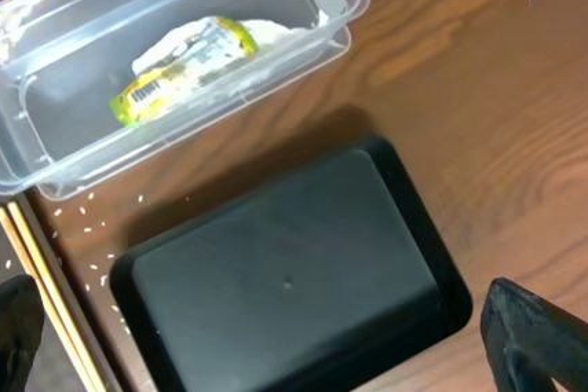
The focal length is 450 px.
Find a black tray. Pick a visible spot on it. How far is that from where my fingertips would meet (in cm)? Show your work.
Where the fingertips would meet: at (255, 317), depth ~ 9.5 cm
Black tray: at (298, 290), depth ~ 40.7 cm
Ahead = object depth - fingertip depth = 40.7 - 9.5 = 31.2 cm
Right of the fingertips ~ 3.9 cm
Down from the fingertips ~ 9.1 cm
Distance = sqrt(ahead**2 + right**2 + down**2) = sqrt(31.2**2 + 3.9**2 + 9.1**2) = 32.7 cm
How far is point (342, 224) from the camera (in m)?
0.415
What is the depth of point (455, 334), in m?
0.411
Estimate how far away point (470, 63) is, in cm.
44.2
